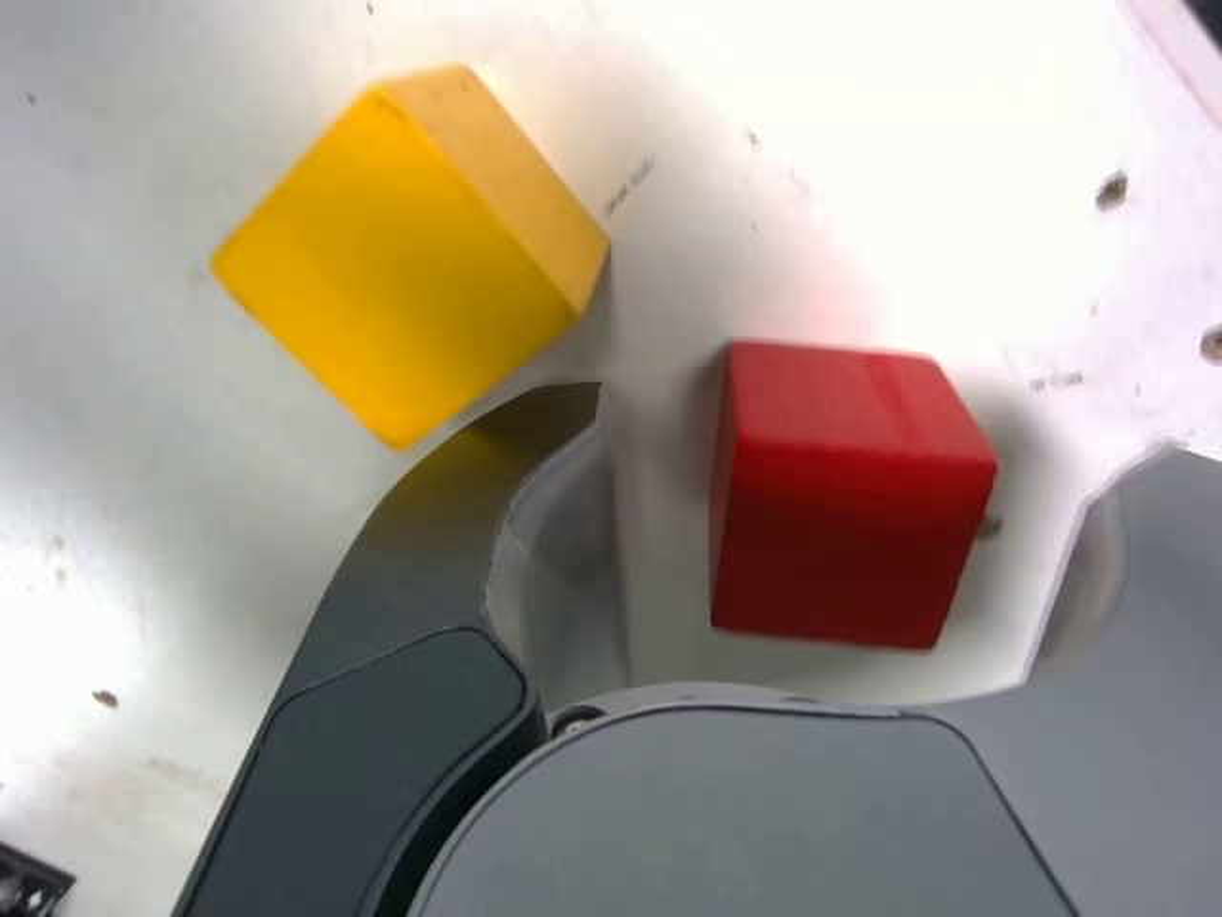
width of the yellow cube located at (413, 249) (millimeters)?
54 mm, roughly.
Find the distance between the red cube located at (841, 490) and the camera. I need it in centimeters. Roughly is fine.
Approximately 11 cm.
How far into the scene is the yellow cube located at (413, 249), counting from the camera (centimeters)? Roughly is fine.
The depth is 10 cm.
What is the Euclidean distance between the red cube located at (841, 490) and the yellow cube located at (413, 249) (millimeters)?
That's roughly 70 mm.
